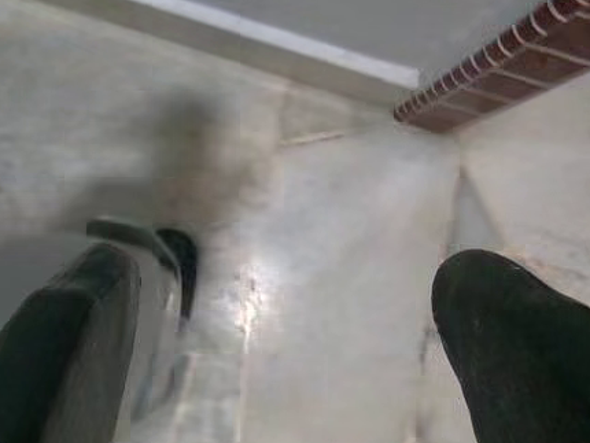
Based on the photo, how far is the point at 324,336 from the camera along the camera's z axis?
653 millimetres

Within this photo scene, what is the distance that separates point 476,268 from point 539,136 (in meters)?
0.59

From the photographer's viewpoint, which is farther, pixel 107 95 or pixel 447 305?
pixel 107 95

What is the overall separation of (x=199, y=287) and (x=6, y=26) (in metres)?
0.36

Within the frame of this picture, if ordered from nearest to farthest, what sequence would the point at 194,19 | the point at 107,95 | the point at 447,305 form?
1. the point at 447,305
2. the point at 194,19
3. the point at 107,95

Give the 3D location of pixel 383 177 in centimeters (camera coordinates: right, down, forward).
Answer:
(10.1, -5.1, 65.3)

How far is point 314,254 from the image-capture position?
64.9cm

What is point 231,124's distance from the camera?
62.8cm

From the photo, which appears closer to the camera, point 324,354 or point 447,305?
point 447,305

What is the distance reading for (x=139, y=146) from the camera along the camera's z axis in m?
0.61

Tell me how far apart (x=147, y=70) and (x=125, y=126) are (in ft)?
0.22

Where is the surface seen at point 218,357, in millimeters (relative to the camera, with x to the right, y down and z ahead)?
(-88, 157, 632)

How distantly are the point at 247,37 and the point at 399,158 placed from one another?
0.792 ft

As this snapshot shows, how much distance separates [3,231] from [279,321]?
33.0 centimetres

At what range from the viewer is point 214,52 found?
593 mm

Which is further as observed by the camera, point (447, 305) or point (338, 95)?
point (338, 95)

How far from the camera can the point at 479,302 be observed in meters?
0.09

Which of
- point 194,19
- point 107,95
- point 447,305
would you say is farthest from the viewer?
point 107,95

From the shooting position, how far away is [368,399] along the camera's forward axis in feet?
2.16

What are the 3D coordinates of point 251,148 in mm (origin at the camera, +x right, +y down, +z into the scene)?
(-50, -83, 633)

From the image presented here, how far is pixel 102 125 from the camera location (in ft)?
2.00

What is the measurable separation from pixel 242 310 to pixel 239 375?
7.6 centimetres

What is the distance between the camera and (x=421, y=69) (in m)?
0.49
